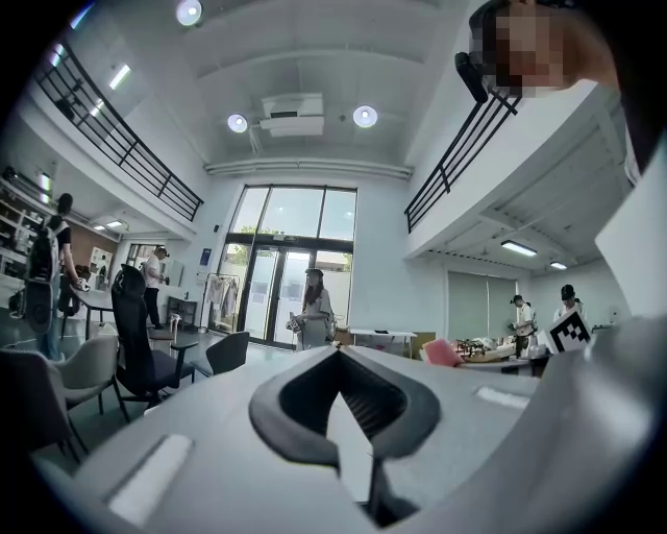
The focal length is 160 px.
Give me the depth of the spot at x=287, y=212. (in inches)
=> Roughly 152.2 in from the viewpoint.
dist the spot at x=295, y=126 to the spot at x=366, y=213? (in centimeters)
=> Straight line: 263.3 cm.
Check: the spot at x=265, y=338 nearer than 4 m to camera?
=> yes
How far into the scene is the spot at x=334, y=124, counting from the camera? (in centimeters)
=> 312.1 cm.
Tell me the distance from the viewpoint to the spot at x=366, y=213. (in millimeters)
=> That's 3593 mm.
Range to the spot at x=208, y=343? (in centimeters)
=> The spot at x=208, y=343 sits about 239.1 cm away.
